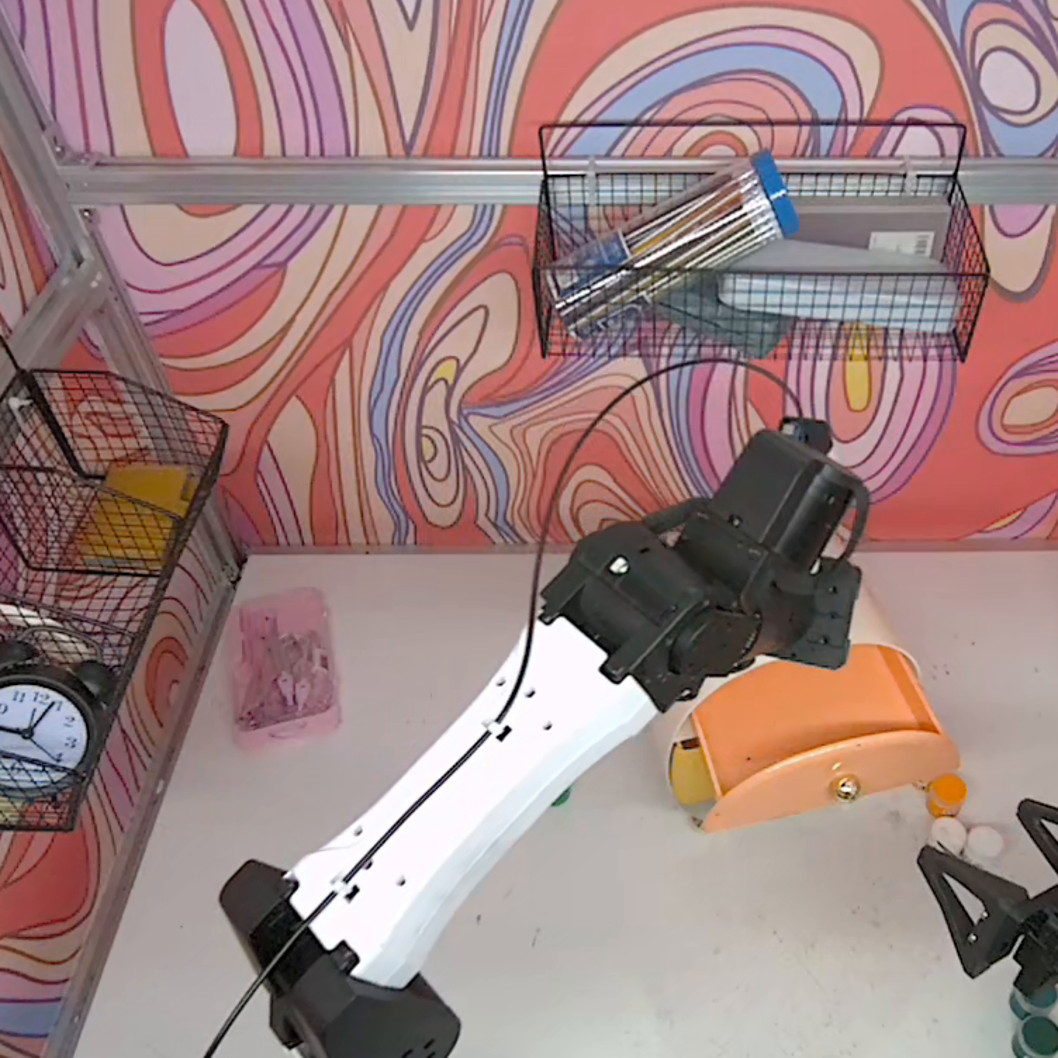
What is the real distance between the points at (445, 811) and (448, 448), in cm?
77.2
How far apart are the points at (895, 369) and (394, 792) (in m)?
0.80
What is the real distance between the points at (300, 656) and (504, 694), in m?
0.71
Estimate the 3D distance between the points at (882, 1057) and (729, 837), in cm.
23.5
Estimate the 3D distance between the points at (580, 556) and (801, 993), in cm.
54.1
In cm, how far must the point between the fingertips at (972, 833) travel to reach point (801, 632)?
19.7
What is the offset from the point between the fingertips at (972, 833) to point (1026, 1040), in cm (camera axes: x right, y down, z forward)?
8.6, 19.4, 14.6
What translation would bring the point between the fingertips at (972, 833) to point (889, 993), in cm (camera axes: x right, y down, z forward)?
-1.3, 17.6, 20.5
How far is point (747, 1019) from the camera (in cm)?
88.3
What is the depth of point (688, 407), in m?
1.12
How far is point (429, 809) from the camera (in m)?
0.46
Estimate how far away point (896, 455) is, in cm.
117.4
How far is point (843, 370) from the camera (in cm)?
109.4
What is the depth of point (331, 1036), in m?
0.43
